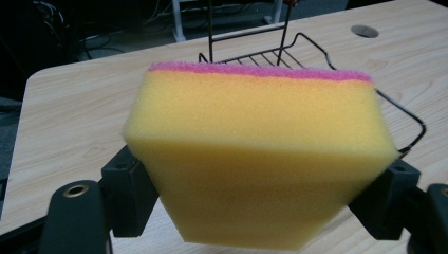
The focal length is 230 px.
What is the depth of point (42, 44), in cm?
111.2
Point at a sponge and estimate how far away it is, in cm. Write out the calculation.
Position in the image: (260, 142)
Opposite edges: (131, 150), (390, 164)
Span in the image = √((390 − 131)² + (164 − 150)²) = 259 px
True span ≈ 6.0 cm
Distance = focal length × true span / span in the image = 230 × 6.0 / 259 = 5.3 cm
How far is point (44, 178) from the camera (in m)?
0.219
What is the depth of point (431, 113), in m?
0.286
